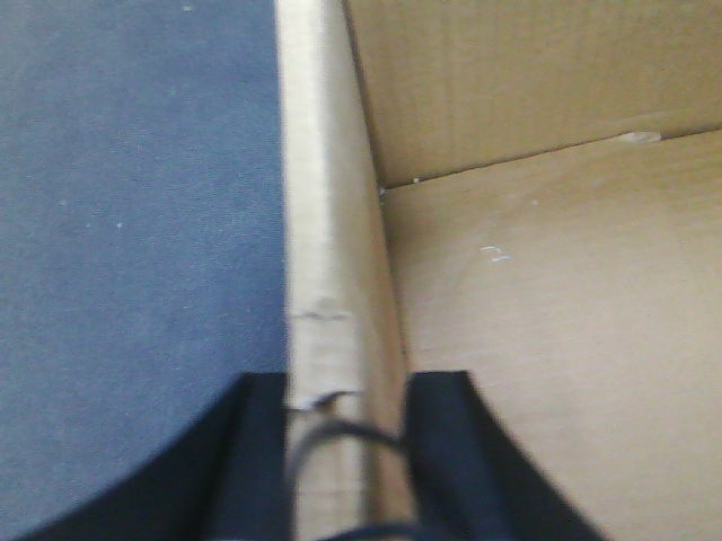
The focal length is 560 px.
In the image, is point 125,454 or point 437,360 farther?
point 125,454

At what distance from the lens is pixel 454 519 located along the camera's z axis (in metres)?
0.070

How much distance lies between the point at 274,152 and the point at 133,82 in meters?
0.147

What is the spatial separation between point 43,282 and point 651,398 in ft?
1.295

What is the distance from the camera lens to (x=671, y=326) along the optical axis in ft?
0.892

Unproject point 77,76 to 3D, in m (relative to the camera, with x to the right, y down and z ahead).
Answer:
(-0.228, -0.145, 0.479)

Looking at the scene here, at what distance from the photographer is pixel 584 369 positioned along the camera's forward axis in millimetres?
268

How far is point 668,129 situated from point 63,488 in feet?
1.356

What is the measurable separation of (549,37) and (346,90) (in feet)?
0.410

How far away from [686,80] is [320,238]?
0.250 metres

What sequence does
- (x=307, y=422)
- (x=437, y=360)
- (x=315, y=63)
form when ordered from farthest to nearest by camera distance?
(x=437, y=360) → (x=315, y=63) → (x=307, y=422)

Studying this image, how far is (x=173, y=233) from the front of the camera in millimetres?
401

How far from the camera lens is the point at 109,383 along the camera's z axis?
367 millimetres

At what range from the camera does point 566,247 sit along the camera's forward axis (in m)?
0.294

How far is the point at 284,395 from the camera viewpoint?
0.095 meters

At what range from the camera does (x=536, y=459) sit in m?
0.249

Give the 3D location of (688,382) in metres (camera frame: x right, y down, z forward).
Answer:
(0.158, 0.063, 0.260)

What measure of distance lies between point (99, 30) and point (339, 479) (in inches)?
20.17

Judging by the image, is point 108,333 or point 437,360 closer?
point 437,360

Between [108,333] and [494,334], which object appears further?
[108,333]

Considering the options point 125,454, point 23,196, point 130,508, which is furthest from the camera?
point 23,196

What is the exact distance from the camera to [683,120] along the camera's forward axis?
300 mm

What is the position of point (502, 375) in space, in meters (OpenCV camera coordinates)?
(0.075, 0.062, 0.269)
